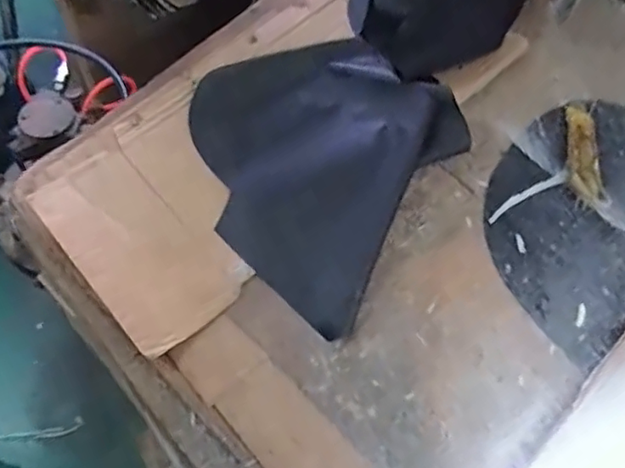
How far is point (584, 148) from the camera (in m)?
0.705
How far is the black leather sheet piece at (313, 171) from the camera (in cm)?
69.1
